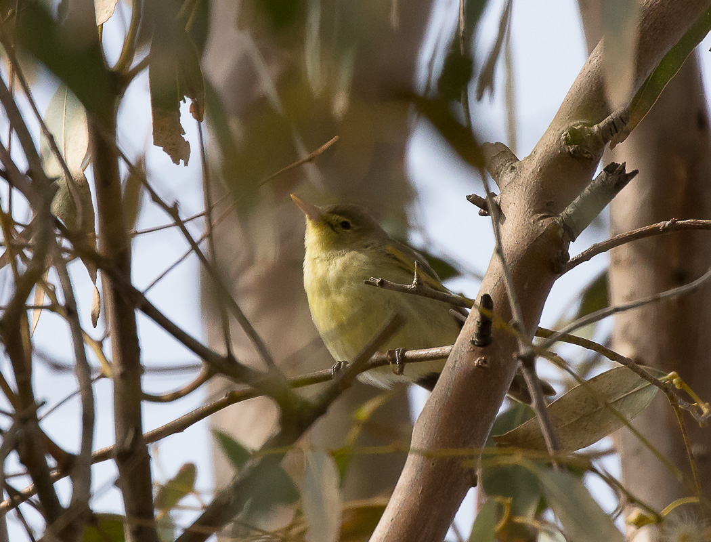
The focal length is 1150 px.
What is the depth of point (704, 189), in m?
0.449
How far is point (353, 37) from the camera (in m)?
0.277
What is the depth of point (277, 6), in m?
0.284
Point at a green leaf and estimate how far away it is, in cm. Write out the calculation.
Pixel: (588, 411)
Edge pixels: (498, 445), (663, 374)
Size in pixels = sqrt((663 - 498)**2 + (445 - 374)**2) = 180 px
Real size ~ 5.6 cm
Distance from the camera = focal length * real size / size in pixels = 1150 * 5.6 / 180 = 35.8 cm
